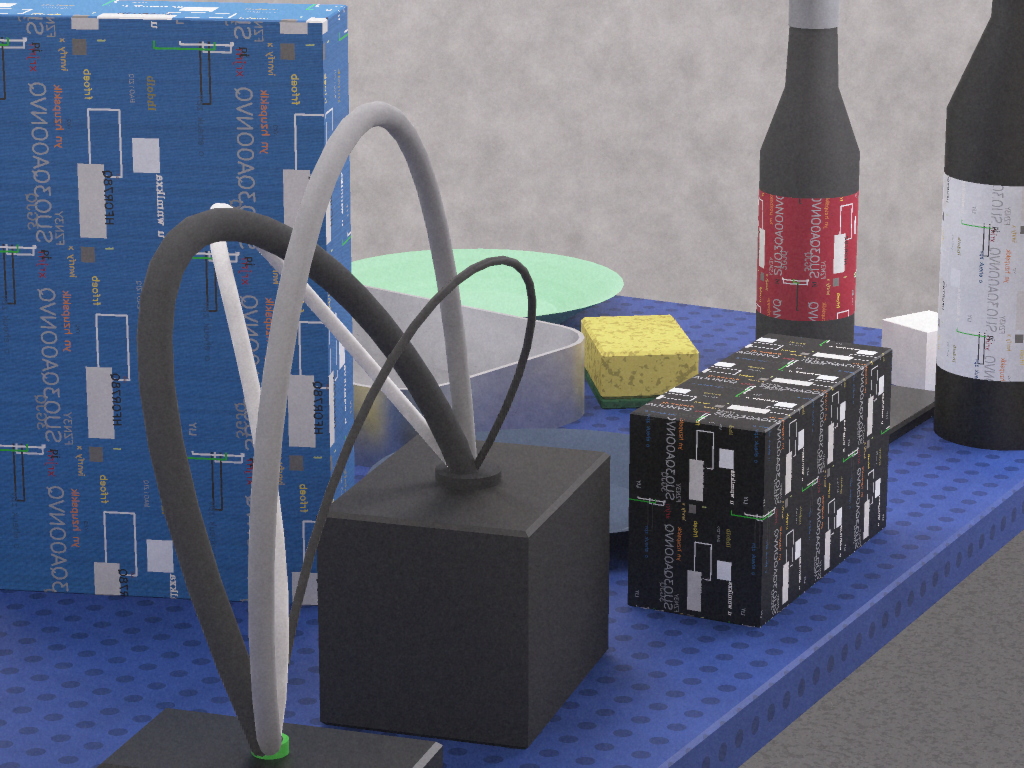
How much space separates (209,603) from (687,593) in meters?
0.39

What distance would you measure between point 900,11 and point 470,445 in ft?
11.41

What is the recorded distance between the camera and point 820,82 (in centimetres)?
167.1

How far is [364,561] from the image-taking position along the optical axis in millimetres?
1159

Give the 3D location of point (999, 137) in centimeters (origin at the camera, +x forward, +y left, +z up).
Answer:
(152.9, -26.4, 13.4)

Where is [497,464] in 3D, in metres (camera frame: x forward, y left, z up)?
(1.207, 0.006, -0.034)

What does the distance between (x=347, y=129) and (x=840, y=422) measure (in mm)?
458

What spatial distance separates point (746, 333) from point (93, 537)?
0.61m

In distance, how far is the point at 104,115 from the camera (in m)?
1.28

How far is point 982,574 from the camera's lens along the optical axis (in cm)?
369.1

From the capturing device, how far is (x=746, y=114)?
459.3cm

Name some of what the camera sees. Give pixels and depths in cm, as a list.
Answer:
- box (757, 477): 128.0 cm

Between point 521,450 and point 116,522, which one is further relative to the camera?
point 116,522

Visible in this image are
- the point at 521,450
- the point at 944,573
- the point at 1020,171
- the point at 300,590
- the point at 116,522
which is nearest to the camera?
the point at 300,590

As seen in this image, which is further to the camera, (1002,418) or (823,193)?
(823,193)

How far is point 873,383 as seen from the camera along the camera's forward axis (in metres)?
1.40

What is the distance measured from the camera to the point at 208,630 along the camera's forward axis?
97.4 centimetres

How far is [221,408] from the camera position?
1308 millimetres
